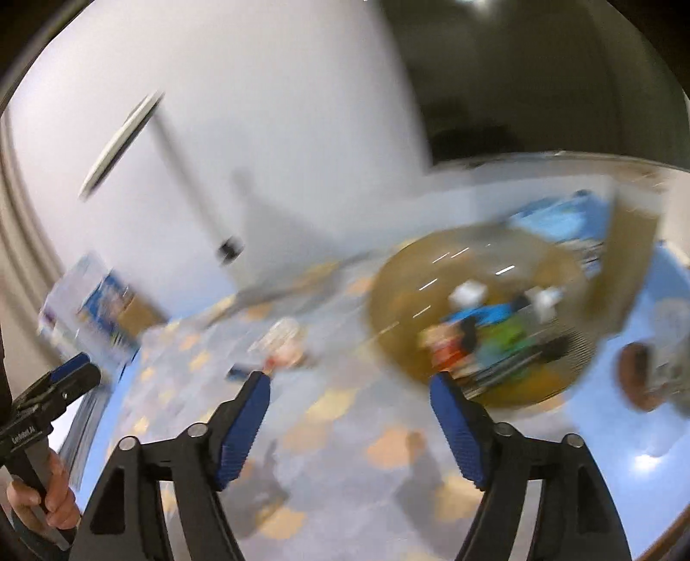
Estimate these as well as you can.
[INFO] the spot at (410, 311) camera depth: 33.3 cm
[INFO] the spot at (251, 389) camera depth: 8.7 cm
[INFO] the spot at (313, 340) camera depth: 37.9 cm
